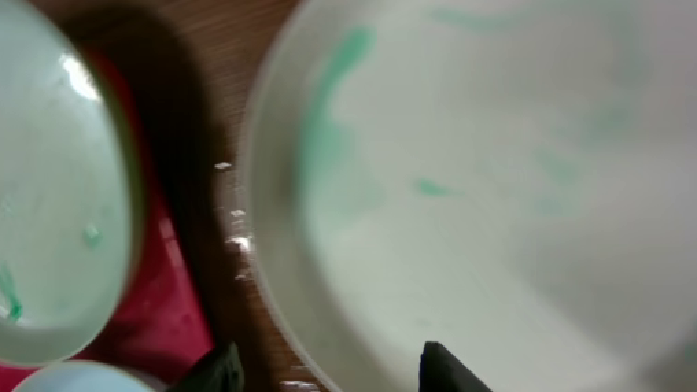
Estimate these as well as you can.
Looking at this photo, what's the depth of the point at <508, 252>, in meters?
roughly 0.154 meters
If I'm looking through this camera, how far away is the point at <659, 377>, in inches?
roughly 5.6 inches
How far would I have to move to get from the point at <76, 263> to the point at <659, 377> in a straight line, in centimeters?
roughly 24.6 centimeters
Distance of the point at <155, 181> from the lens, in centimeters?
roughly 19.5 centimeters
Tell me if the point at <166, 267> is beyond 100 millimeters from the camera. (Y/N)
Y
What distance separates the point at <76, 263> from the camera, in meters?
roughly 0.216 meters
